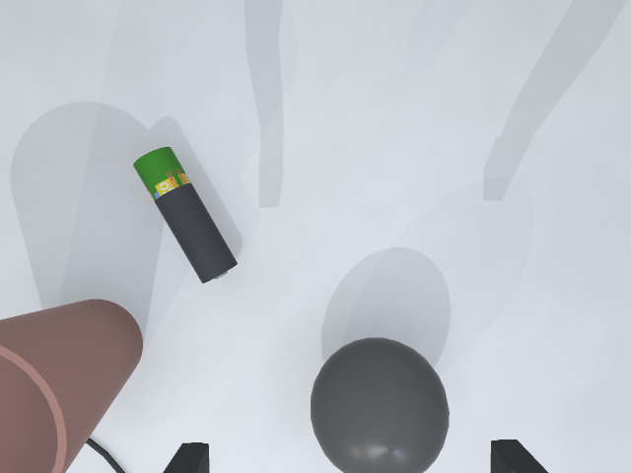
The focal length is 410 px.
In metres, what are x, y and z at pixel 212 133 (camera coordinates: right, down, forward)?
(-0.055, -0.055, 0.223)

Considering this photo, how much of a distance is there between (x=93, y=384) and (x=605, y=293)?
0.264 metres

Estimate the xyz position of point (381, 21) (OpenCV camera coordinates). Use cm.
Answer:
(3.5, -11.4, 21.9)

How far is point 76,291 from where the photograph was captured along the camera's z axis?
230 mm

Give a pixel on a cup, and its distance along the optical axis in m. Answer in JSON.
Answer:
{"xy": [69, 375], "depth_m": 0.152}

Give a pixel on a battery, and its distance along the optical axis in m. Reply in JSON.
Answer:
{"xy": [184, 214], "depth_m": 0.206}

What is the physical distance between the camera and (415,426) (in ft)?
0.566

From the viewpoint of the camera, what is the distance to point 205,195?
0.226 meters

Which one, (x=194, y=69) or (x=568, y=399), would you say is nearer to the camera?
(x=194, y=69)

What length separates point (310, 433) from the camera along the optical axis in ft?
0.785

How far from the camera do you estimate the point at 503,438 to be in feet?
0.793

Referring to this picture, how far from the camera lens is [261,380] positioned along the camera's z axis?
23.6 centimetres

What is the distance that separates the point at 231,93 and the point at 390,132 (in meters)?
0.088

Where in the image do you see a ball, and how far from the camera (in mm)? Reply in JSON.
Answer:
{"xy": [379, 408], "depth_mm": 173}

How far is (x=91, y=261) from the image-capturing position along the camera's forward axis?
22.8 centimetres

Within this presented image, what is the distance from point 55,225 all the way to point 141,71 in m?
0.095

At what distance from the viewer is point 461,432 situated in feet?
0.790
